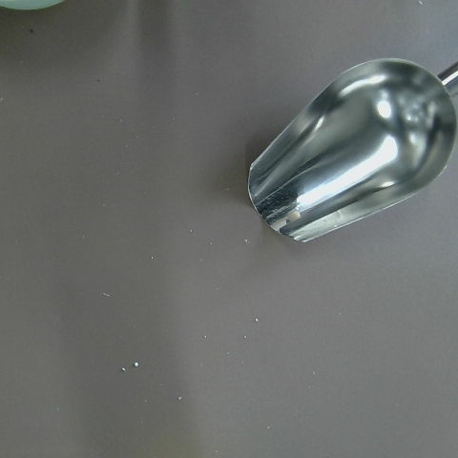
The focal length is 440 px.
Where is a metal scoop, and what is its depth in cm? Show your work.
Location: (372, 140)
Endpoints: (344, 73), (425, 184)
Span in the image = sqrt((425 - 344)^2 + (184 - 73)^2) = 137 px
Real span ≈ 9.7 cm
Depth = focal length * real span / span in the image = 440 * 9.7 / 137 = 31.2 cm
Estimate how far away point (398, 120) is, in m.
0.31
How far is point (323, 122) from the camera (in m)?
0.32
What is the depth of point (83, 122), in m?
0.34
